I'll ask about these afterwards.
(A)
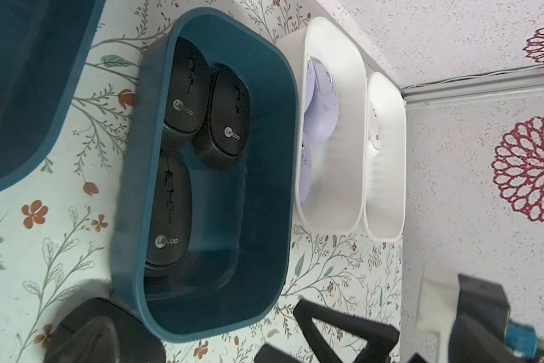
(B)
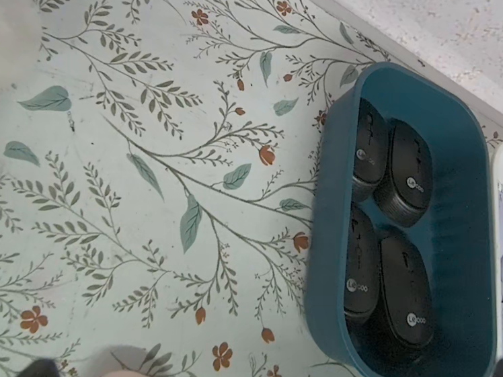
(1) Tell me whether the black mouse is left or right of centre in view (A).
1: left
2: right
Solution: 1
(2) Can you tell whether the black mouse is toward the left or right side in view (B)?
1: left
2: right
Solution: 2
